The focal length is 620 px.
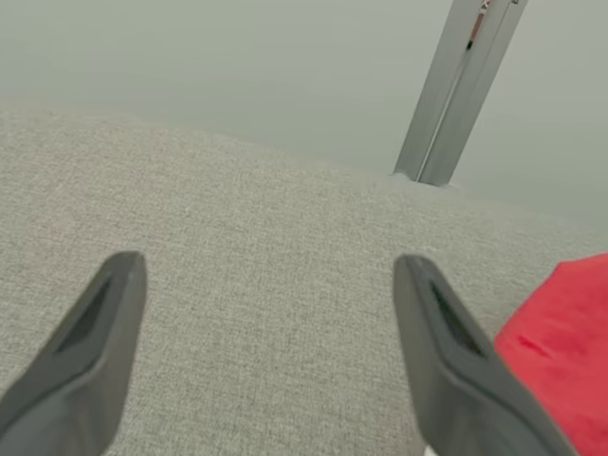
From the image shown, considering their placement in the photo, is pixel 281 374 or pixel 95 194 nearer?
pixel 281 374

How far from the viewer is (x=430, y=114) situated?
0.760 meters

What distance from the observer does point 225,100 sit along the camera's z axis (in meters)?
0.764

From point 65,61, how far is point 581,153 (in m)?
0.638

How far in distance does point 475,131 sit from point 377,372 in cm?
55.3

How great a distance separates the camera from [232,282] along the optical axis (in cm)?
30.1

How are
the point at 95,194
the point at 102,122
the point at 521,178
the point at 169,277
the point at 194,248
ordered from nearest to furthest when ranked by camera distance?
the point at 169,277 → the point at 194,248 → the point at 95,194 → the point at 102,122 → the point at 521,178

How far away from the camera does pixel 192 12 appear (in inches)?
28.12

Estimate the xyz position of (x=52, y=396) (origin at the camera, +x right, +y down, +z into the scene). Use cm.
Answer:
(-3.1, 2.1, 7.3)

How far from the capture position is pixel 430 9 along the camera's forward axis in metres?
0.701

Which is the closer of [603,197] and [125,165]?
[125,165]

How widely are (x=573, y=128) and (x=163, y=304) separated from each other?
2.061 ft

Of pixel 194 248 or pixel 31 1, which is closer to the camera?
pixel 194 248

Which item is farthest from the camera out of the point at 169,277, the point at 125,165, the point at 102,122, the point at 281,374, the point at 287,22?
the point at 287,22

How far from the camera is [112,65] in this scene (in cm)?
74.9

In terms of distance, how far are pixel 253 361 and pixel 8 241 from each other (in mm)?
137

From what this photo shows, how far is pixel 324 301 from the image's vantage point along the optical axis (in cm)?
30.5

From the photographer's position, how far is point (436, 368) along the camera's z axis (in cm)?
8.3

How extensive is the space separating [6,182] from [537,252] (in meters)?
0.328

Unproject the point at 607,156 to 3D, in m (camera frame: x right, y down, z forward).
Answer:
(0.359, -0.085, 0.771)

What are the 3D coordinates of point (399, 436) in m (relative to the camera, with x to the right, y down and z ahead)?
(0.037, 0.082, 0.246)

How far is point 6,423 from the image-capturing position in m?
0.068

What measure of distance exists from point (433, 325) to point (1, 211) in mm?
285
